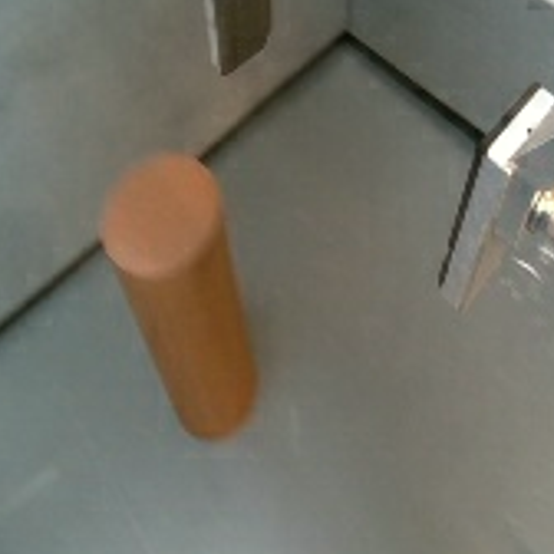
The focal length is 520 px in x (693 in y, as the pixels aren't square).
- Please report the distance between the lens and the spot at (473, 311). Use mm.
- 262 mm
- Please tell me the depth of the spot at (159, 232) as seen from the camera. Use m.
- 0.170 m
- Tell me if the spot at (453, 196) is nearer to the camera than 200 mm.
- no
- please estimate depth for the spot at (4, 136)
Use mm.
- 271 mm
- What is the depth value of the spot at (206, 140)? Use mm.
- 325 mm
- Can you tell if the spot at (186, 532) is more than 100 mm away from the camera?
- yes
